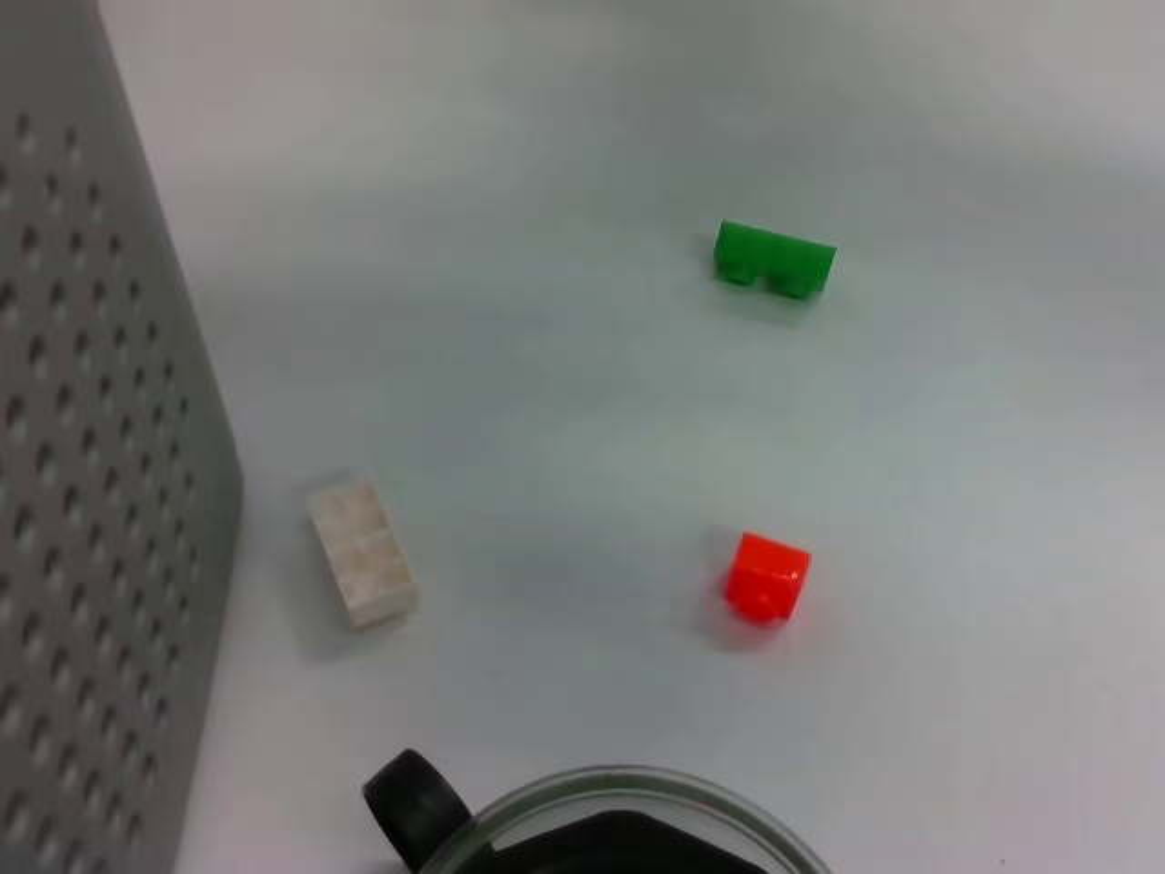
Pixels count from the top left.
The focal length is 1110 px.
Question: Which one is more in the foreground, the green block at pixel (x=794, y=264) or the red block at pixel (x=767, y=578)? Tell me briefly.
Answer: The red block, it seems.

Question: Before the grasp: does the red block at pixel (x=767, y=578) fit within a 1.4 in grip aperture? Yes or no?
Answer: yes

Question: Across, is the green block at pixel (x=794, y=264) bigger than 1 in? Yes or no?
Answer: no

